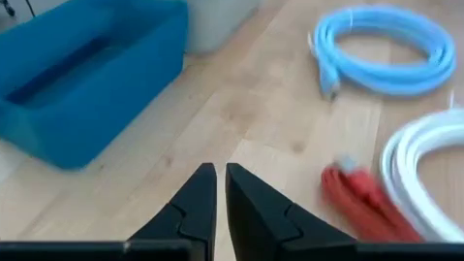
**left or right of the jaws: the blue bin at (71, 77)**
left

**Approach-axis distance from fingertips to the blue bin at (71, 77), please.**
about 0.227 metres

